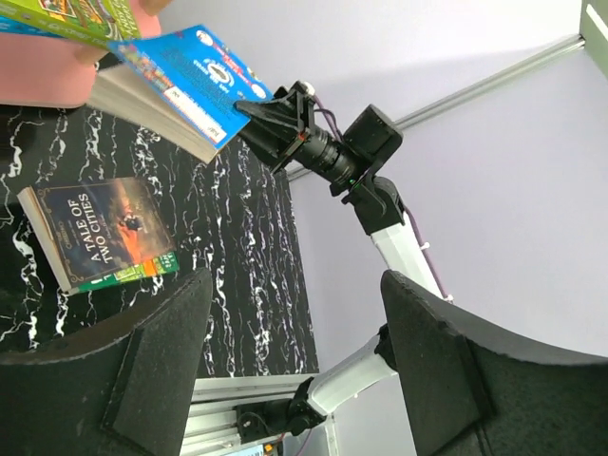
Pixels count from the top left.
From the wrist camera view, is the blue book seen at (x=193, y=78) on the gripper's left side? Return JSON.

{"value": true}

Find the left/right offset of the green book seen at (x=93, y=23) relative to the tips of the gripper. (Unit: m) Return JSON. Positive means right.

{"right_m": -0.240}

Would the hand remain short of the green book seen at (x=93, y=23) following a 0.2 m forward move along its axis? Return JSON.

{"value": true}

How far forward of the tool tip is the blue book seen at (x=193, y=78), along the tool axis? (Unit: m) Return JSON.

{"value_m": 0.285}

